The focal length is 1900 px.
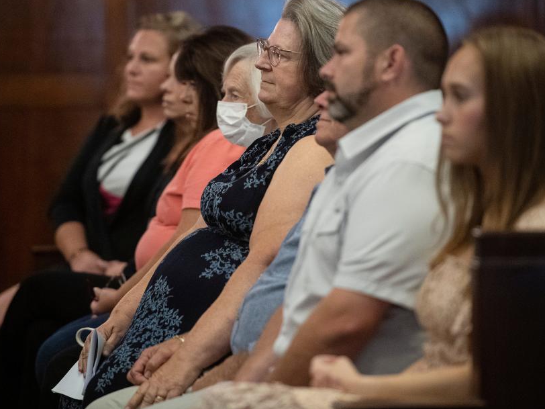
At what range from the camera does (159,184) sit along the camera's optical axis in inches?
289

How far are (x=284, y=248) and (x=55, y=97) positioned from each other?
6868 mm

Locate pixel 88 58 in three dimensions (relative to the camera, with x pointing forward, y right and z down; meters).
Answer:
(10.94, -1.06, -0.84)

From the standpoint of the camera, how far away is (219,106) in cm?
599

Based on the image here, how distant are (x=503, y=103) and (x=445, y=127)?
17cm

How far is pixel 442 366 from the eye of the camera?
3157mm

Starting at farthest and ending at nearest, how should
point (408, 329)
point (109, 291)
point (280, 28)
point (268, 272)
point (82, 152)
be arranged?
point (82, 152)
point (109, 291)
point (280, 28)
point (268, 272)
point (408, 329)

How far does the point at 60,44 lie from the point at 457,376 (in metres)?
8.15

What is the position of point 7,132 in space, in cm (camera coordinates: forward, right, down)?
(1097, -153, -42)

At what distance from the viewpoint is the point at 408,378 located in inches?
119

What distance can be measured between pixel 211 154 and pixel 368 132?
2535 millimetres

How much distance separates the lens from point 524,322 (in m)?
2.90

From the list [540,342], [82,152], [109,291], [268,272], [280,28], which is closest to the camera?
[540,342]

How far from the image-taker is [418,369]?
128 inches

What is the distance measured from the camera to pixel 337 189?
3752 millimetres

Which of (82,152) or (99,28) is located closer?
(82,152)

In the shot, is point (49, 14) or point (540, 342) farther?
point (49, 14)

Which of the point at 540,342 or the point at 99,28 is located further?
the point at 99,28

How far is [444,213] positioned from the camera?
330cm

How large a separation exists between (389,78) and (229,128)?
226 cm

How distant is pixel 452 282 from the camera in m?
3.14

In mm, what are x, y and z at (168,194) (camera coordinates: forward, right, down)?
(6593, -363, -35)

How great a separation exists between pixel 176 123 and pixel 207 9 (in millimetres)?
3177
